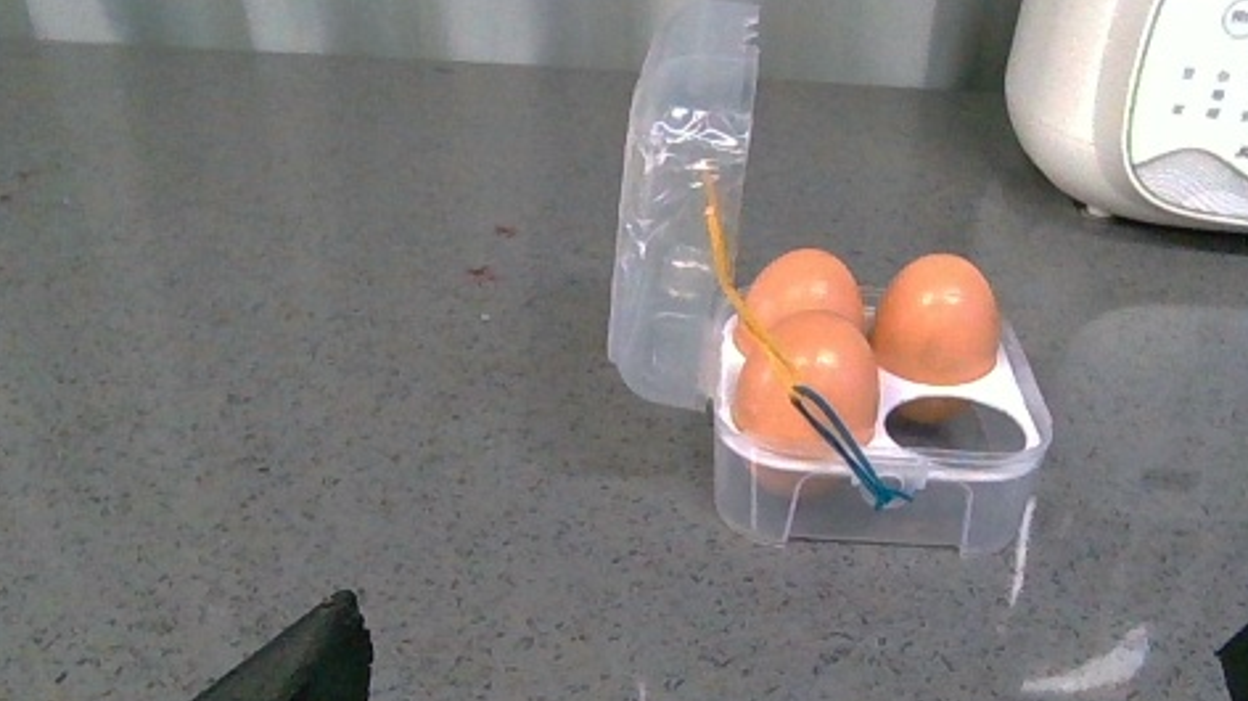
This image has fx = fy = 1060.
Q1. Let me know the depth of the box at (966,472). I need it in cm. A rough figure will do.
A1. 29 centimeters.

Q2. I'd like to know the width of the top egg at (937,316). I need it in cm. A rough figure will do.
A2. 4 centimeters.

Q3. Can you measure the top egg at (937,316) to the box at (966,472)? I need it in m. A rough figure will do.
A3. 0.05 meters.

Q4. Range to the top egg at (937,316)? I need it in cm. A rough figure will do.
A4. 32 centimeters.

